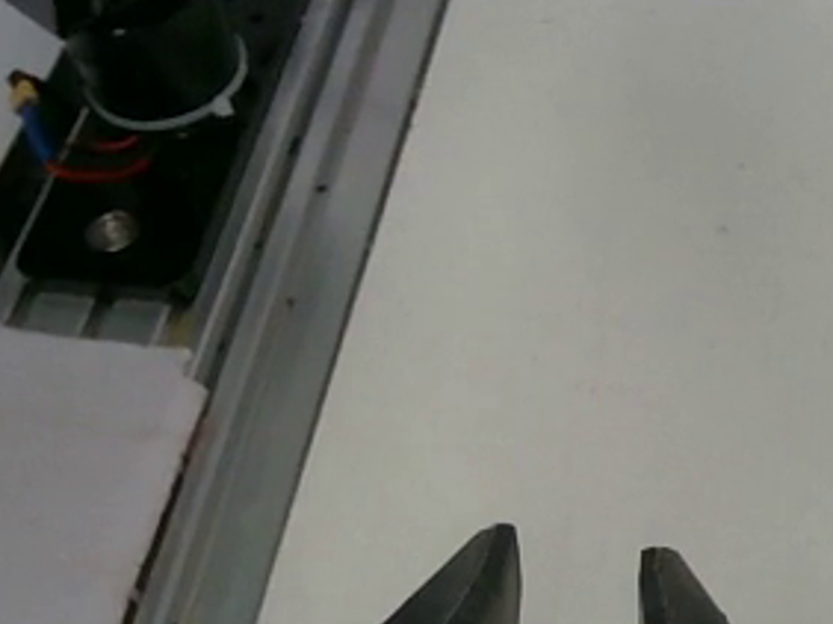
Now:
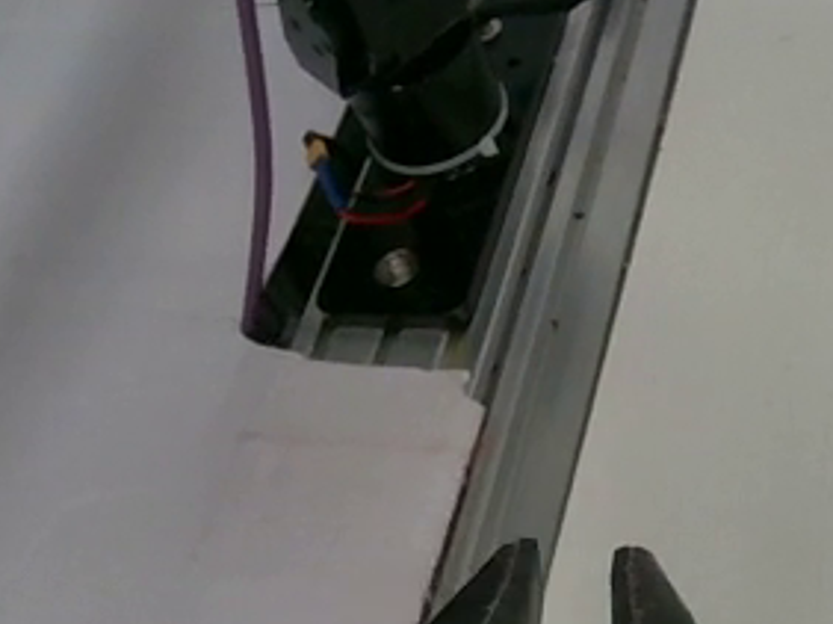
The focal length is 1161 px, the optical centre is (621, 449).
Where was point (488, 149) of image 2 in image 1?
[223, 108]
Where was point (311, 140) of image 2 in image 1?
[17, 80]
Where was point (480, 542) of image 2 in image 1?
[196, 537]
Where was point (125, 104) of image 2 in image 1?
out of view
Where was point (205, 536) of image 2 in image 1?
out of view
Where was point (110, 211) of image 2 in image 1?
out of view
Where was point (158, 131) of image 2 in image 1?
out of view
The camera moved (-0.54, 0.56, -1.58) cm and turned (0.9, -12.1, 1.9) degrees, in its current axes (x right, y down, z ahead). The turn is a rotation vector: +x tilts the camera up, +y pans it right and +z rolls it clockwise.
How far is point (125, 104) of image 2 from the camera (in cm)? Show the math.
Match in image 1: out of view, so can't triangulate
Depth ≈ 60.8 cm
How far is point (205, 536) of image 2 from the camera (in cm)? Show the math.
Match in image 1: out of view, so can't triangulate
Depth ≈ 44.6 cm
